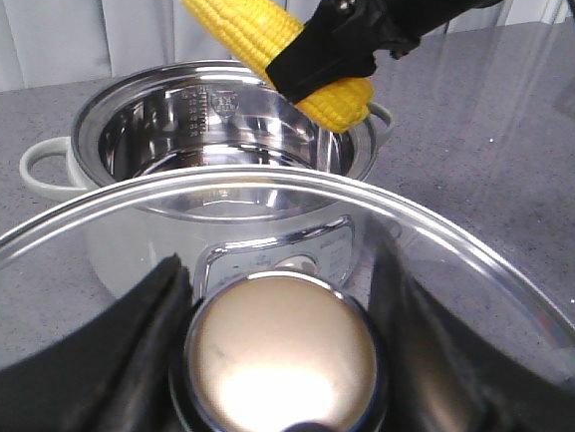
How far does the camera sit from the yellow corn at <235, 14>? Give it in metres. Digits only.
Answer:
0.323
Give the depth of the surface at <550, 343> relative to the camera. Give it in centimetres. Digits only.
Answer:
15.1
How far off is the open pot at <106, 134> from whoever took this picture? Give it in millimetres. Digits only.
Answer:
388
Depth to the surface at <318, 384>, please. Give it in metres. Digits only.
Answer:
0.096
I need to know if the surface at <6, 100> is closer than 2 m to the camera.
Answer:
Yes.
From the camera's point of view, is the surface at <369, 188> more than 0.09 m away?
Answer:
Yes.
